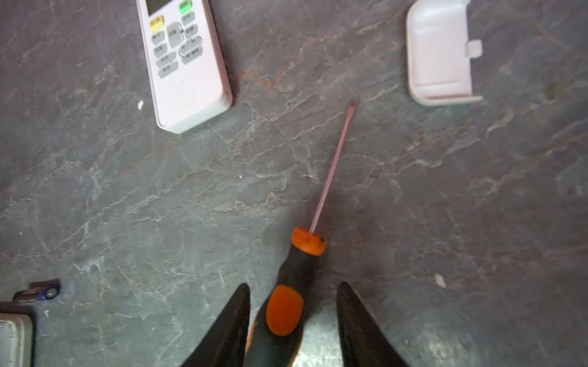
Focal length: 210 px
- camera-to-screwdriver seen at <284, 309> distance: 9.8 cm
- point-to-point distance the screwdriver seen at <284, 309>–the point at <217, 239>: 6.3 cm
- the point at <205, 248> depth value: 13.8 cm
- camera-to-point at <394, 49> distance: 11.8 cm
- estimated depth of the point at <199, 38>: 13.9 cm
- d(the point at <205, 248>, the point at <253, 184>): 5.2 cm
